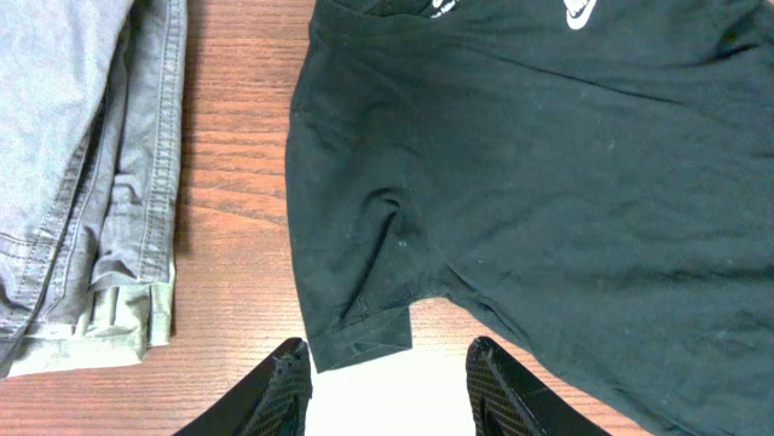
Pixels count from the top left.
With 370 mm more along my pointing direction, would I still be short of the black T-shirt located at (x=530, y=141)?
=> no
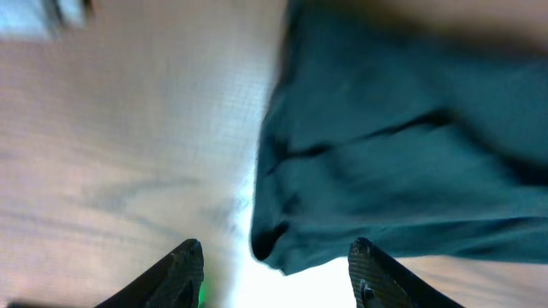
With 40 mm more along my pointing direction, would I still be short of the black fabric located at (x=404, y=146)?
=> yes
